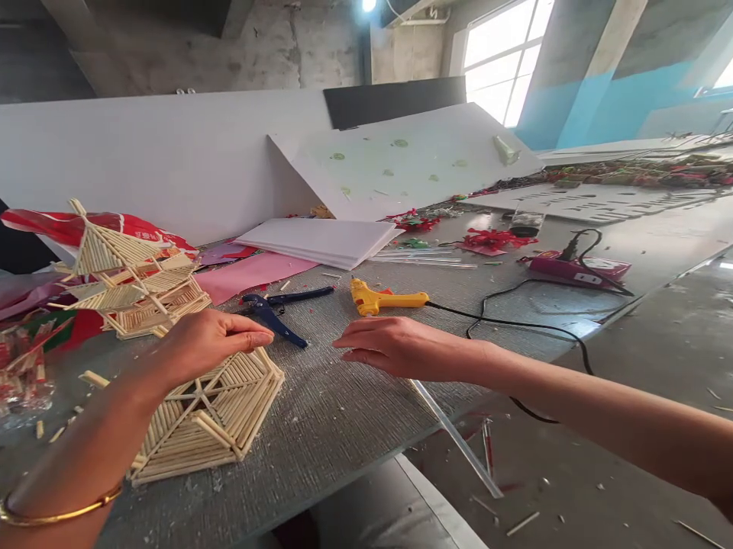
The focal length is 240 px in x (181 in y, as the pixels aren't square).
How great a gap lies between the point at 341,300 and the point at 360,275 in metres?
0.11

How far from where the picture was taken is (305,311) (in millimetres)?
405

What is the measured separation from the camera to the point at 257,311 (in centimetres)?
38.7

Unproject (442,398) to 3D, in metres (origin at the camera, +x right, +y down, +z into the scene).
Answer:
(0.071, 0.166, 0.274)

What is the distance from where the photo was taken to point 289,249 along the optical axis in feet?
2.19

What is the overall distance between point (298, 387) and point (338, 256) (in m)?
0.42

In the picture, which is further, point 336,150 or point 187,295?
point 336,150

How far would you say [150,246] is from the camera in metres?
0.32

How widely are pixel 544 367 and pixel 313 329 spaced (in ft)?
0.83

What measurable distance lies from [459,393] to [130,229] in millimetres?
700

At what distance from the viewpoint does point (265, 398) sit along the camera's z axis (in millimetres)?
248

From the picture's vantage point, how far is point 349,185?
0.88m

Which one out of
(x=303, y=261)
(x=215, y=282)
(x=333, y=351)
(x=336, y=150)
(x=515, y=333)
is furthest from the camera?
(x=336, y=150)

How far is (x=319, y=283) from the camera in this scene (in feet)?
1.60

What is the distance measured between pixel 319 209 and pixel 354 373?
2.719ft

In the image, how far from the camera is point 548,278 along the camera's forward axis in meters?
0.49

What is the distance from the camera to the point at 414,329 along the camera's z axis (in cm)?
24.8

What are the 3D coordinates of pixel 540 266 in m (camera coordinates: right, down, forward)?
(0.283, -0.020, 0.507)

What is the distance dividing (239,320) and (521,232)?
2.266ft

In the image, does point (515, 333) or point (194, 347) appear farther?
point (515, 333)

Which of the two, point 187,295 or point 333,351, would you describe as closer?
point 333,351

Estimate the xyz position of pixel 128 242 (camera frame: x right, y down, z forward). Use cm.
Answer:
(-37.5, -6.8, 29.9)

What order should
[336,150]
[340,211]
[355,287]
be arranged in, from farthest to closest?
1. [336,150]
2. [340,211]
3. [355,287]
